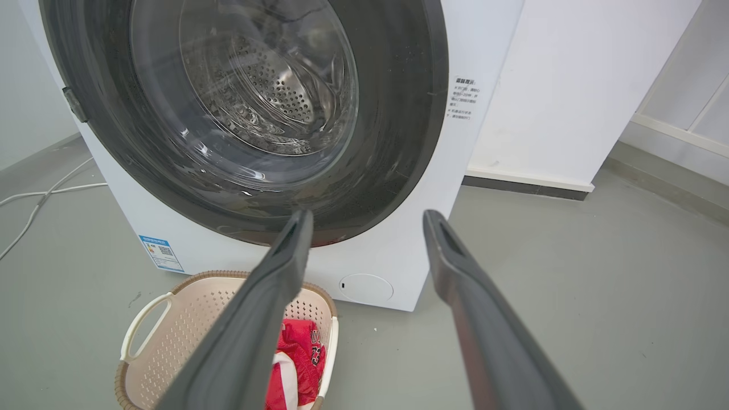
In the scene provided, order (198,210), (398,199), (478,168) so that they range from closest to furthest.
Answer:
(398,199) < (198,210) < (478,168)

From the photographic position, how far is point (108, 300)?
2.056ft

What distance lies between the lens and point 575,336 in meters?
0.62

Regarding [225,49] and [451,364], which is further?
[451,364]

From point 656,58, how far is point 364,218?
96.9 centimetres

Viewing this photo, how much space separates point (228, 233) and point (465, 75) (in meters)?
0.43

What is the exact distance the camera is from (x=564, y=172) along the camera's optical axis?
3.206 ft

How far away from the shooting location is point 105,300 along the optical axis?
62.6 centimetres

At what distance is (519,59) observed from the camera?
77.9 centimetres

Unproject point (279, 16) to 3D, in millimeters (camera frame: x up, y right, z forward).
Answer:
(223, -98, 334)

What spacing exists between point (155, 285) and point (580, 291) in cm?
108.6

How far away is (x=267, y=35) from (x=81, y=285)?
29.93 inches

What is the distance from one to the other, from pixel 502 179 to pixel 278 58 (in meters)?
0.92

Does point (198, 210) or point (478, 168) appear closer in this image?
point (198, 210)

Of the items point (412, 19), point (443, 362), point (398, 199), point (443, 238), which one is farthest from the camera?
point (443, 362)

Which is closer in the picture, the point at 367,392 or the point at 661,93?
the point at 367,392

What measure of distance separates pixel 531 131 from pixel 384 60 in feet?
2.69

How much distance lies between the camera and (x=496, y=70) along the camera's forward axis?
0.31 m

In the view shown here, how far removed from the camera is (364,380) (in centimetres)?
53.5

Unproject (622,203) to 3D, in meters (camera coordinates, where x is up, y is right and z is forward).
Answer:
(-0.009, 1.016, 1.048)

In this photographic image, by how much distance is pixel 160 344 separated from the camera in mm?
460

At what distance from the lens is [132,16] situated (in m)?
0.32

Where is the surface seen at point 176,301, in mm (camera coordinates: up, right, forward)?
(-180, -330, 494)
